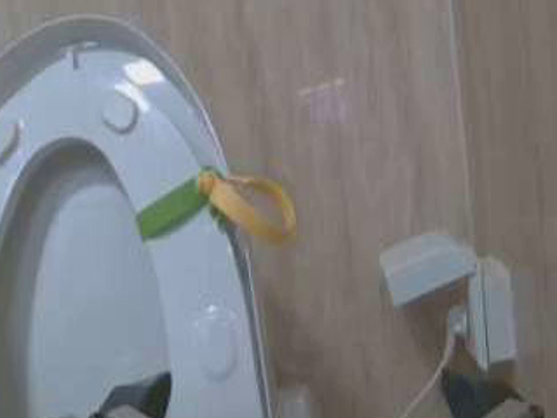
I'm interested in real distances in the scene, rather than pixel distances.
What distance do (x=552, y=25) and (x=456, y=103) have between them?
0.278m

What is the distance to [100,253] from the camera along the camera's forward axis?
1.957 ft

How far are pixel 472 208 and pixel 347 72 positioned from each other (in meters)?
0.230

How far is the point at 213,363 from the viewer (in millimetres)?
483

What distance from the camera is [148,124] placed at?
0.566 meters

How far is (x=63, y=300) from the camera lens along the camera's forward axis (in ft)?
1.959

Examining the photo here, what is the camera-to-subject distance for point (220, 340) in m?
0.486

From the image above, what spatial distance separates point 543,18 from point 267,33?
39.9 cm

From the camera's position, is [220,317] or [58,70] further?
[58,70]

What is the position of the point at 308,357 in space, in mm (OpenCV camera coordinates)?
(45, 165, 828)

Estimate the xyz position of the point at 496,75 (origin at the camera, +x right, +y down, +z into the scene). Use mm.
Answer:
(265, -121, 676)

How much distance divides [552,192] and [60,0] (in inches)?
27.77

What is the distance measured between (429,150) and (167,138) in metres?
0.402

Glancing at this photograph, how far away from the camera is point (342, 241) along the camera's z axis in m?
0.815

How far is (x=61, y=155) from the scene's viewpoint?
1.952ft

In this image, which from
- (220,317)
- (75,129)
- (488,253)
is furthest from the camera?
(488,253)

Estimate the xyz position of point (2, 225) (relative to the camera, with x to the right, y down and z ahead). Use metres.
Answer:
(-0.281, 0.013, 0.575)

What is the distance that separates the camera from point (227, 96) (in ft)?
2.724

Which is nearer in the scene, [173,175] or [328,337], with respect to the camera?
[173,175]

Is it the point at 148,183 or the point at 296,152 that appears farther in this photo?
the point at 296,152

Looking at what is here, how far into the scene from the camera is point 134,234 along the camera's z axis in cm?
59.0

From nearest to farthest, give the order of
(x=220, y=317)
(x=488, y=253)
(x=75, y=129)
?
(x=220, y=317)
(x=75, y=129)
(x=488, y=253)

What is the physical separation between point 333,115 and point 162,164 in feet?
1.096
